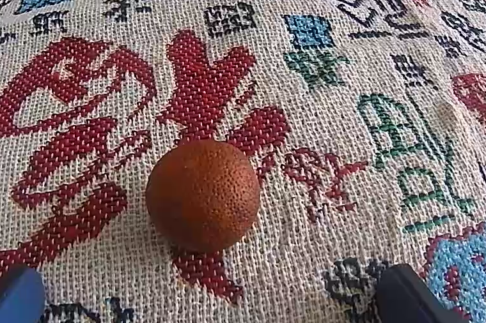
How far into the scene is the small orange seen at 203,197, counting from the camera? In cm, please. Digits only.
10.3
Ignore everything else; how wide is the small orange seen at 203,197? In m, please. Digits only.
0.033
